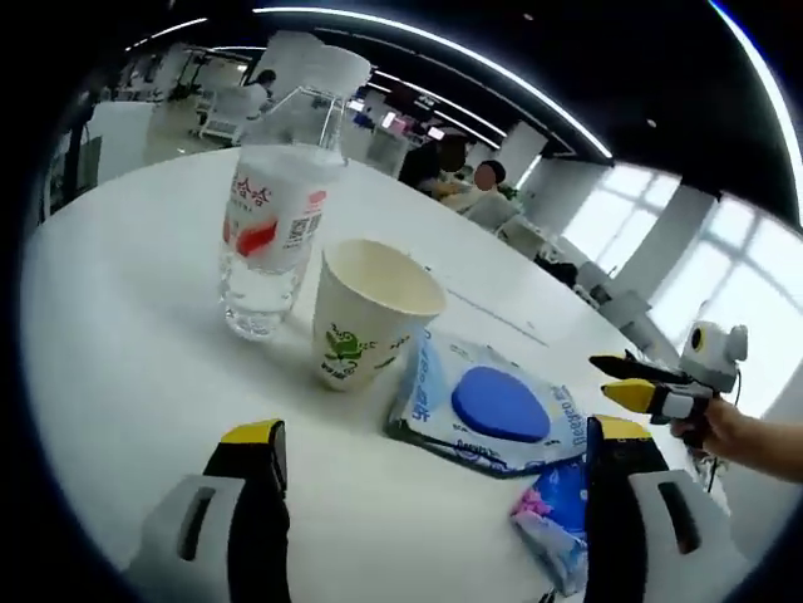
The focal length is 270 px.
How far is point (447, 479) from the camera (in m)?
0.15
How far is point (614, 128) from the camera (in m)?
2.54
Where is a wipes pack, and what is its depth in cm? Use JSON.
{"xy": [489, 408], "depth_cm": 20.5}
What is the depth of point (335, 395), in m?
0.16
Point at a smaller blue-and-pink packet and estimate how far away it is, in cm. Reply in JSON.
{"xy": [558, 515], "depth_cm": 13.3}
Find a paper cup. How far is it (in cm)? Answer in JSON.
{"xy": [364, 314], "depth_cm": 12.2}
